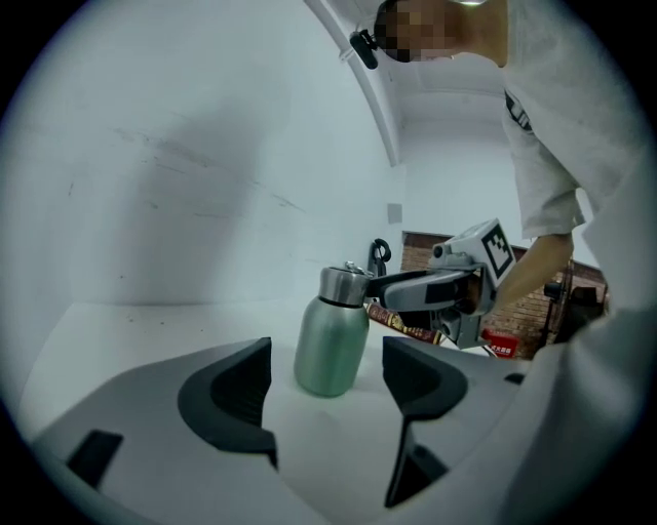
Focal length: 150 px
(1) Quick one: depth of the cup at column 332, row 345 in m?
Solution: roughly 0.133 m
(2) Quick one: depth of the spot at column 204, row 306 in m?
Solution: roughly 0.261 m
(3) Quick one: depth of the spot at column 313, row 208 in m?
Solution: roughly 0.533 m
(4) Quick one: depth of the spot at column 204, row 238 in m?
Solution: roughly 0.258 m
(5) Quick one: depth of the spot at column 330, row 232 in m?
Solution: roughly 0.649 m
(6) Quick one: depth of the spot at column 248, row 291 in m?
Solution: roughly 0.362 m
